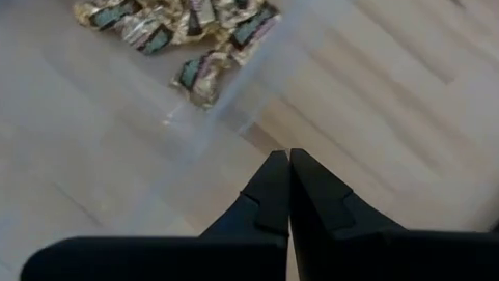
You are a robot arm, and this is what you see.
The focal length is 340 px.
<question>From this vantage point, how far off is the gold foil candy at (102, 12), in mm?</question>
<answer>260 mm</answer>
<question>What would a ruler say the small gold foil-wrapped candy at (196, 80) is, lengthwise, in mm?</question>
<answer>43 mm</answer>
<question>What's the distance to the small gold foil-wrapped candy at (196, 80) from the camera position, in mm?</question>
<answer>256 mm</answer>
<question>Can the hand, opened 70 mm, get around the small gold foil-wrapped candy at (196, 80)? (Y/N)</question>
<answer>Y</answer>
